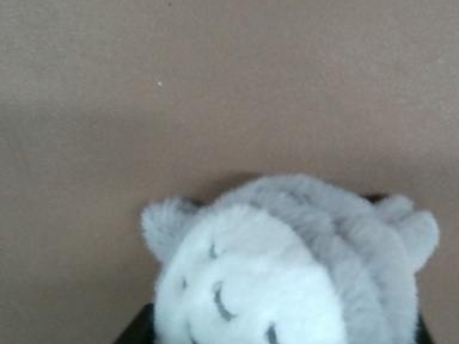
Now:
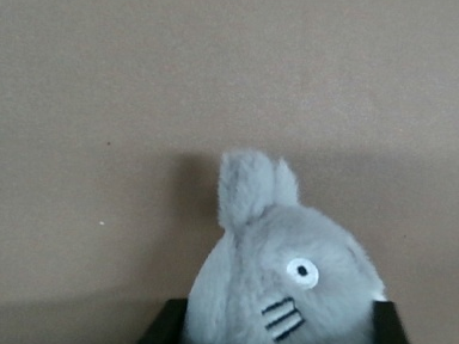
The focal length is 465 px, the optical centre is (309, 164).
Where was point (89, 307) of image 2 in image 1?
[143, 164]
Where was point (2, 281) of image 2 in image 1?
[69, 126]
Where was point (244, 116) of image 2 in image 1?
out of view
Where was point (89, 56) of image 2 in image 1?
out of view
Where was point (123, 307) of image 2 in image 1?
[176, 169]
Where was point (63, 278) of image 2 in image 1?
[122, 131]
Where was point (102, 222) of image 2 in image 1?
[159, 80]
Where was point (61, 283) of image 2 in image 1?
[119, 136]
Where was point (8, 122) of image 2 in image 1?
out of view
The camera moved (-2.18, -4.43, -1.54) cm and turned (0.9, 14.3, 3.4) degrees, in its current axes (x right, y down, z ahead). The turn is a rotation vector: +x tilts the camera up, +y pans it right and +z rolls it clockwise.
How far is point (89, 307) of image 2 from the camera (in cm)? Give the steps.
In image 1: (143, 164)
Lens distortion: small
With the camera's turn undone = (143, 164) rotated by (-0.9, -14.3, -3.4) degrees = (-3, 187)
Disparity in y = 187 - 307 = -120 px
Pixels from centre = 187 - 164 = 23 px
Depth = (focal length * move down - pixels from centre * move ahead) / disparity = (465 * (-4.43) - 23 * (-1.54)) / (-120) = (-2059.95 - (-35.42)) / (-120) = -2024.53 / (-120) = 16.9 cm
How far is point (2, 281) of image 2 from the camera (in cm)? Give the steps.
In image 1: (69, 126)
Lens distortion: small
With the camera's turn undone = (69, 126) rotated by (-0.9, -14.3, -3.4) degrees = (-106, 148)
Disparity in y = 148 - 281 = -133 px
Pixels from centre = 148 - 164 = -16 px
Depth = (focal length * move down - pixels from centre * move ahead) / disparity = (465 * (-4.43) - (-16) * (-1.54)) / (-133) = (-2059.95 - 24.64) / (-133) = -2084.59 / (-133) = 15.7 cm
